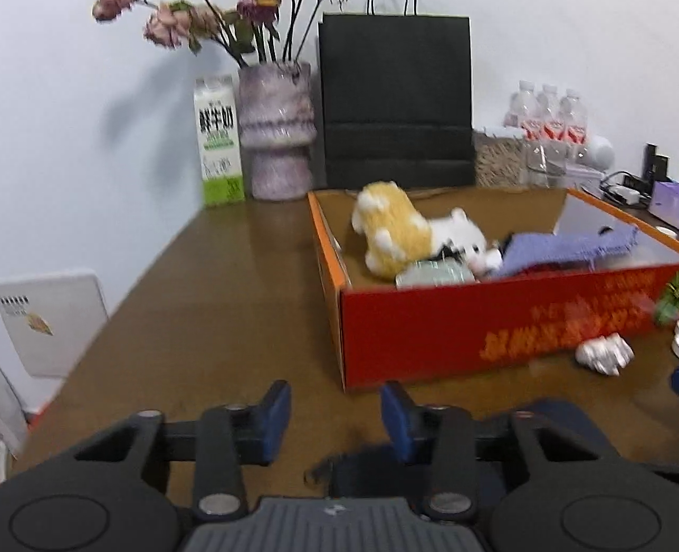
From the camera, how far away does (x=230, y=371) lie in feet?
0.86

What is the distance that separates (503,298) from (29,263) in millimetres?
1098

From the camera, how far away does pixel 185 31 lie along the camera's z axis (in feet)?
1.54

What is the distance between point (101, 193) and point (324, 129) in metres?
0.53

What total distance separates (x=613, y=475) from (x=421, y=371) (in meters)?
0.18

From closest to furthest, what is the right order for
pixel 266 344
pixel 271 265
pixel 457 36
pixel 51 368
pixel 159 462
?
1. pixel 159 462
2. pixel 266 344
3. pixel 271 265
4. pixel 457 36
5. pixel 51 368

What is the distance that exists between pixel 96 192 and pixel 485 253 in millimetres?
809

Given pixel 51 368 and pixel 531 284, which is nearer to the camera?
pixel 531 284

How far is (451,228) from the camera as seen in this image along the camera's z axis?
0.36m

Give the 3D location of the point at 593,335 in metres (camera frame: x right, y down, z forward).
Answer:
(0.187, 0.042, 0.244)

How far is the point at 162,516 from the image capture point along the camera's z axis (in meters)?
0.05

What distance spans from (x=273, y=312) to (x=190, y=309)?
8.2cm

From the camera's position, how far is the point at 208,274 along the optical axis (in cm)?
41.3

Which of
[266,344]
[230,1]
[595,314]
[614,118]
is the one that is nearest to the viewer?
[595,314]

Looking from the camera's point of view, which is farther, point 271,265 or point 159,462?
point 271,265

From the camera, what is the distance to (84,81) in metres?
0.65

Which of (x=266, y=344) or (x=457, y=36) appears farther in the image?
(x=457, y=36)

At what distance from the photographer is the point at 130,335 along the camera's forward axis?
0.30 metres

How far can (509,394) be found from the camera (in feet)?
0.74

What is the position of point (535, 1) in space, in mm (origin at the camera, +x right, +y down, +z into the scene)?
(418, -592, 614)

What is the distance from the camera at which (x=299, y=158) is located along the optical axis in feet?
2.17

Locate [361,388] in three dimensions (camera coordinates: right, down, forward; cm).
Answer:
(1.3, 6.9, 23.4)

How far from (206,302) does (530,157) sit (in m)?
0.63
